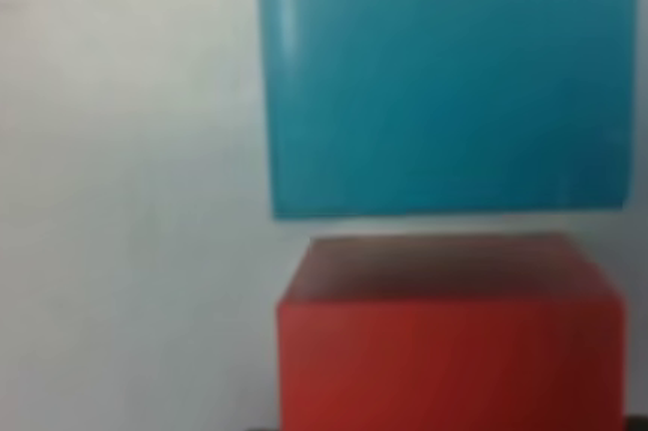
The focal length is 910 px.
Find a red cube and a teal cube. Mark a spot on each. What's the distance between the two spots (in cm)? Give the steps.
Red cube: at (451, 404), depth ≈ 10.2 cm
Teal cube: at (450, 45), depth ≈ 9.8 cm
Difference in the image plane ≈ 3.9 cm
Depth difference = 10.2 − 9.8 = 0.4 cm
Total distance = √(difference in the image plane² + depth difference²) = √(3.9² + 0.4²) = 3.9 cm
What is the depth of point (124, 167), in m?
0.133
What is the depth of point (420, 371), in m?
0.101
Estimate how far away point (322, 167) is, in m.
0.100
